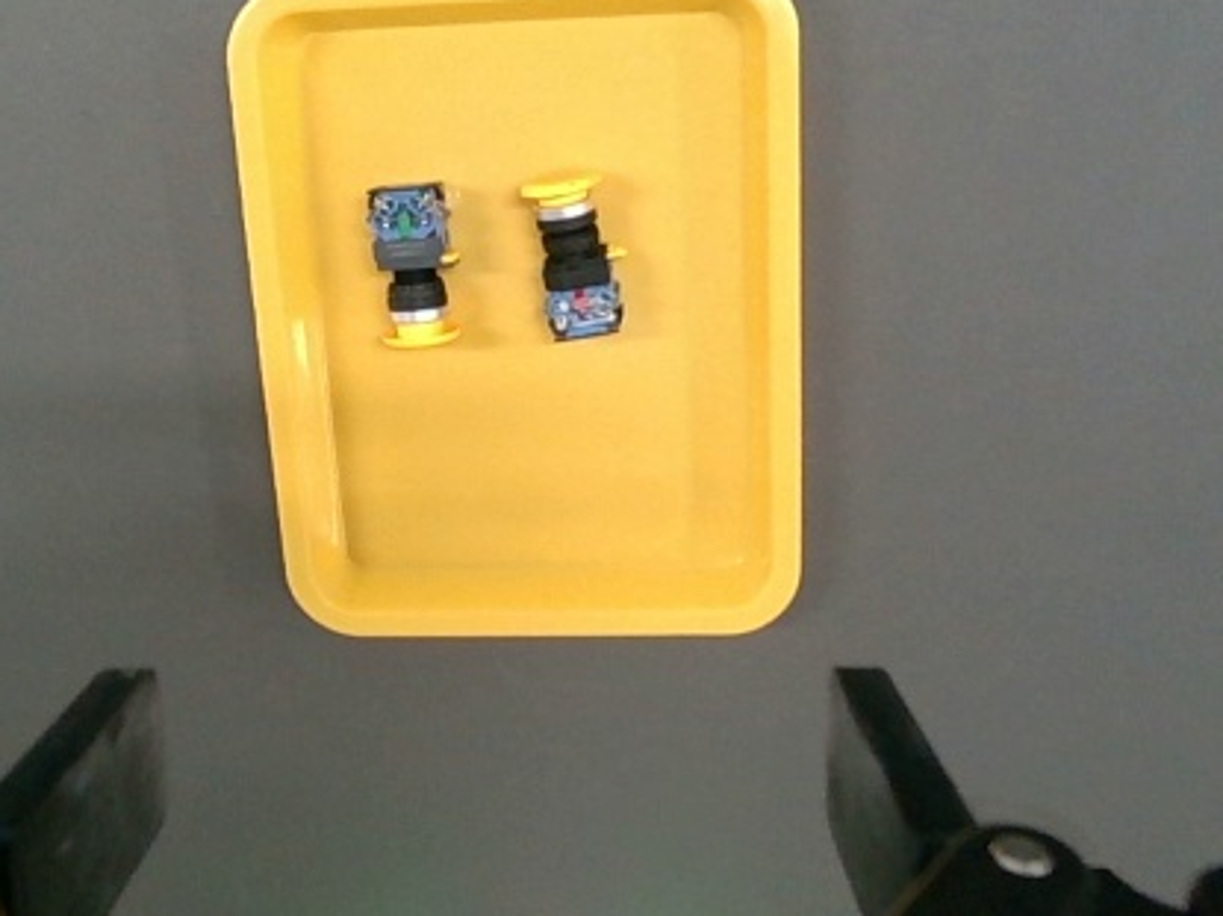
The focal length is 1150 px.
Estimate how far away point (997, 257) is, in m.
0.56
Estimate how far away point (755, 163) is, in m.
0.55
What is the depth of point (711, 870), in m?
0.65
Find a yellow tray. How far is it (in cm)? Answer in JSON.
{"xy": [502, 481], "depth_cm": 60.7}
